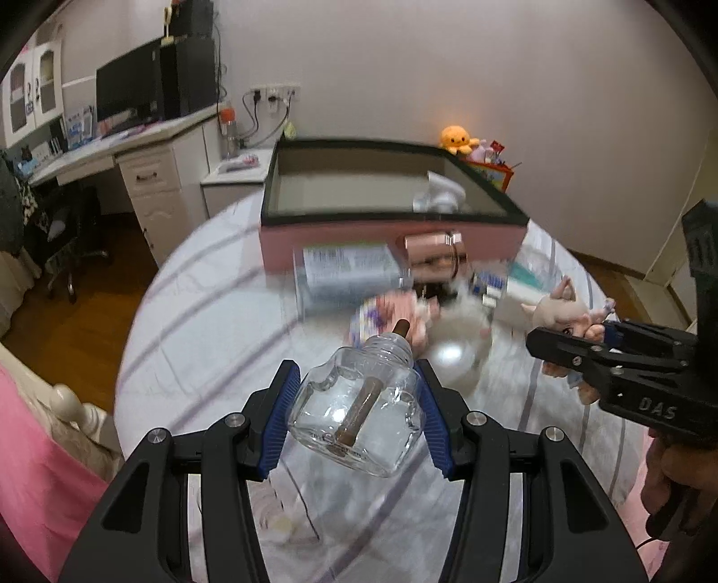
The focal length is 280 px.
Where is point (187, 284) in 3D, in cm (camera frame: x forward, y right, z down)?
(22.1, -15.1, -0.9)

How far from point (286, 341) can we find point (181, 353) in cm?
8.2

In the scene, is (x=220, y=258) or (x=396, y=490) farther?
(x=220, y=258)

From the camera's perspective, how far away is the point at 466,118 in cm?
109.7

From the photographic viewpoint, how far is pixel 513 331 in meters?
0.22

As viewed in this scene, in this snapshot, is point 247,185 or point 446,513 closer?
point 446,513

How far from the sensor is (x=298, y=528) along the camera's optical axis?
108 mm

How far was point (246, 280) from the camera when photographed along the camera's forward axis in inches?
9.19

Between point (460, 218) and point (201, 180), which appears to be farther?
point (201, 180)

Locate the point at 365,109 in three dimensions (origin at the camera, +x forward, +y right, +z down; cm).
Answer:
(110.8, 6.5, -89.1)

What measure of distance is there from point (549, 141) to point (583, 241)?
0.93 meters

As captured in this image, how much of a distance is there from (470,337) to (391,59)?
1.34m

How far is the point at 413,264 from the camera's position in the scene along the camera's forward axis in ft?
0.71

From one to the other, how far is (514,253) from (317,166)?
30.9 centimetres

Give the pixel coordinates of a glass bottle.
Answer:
(356, 411)

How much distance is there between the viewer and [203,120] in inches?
35.12

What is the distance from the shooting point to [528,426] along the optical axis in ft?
0.52

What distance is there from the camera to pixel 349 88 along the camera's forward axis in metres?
1.03
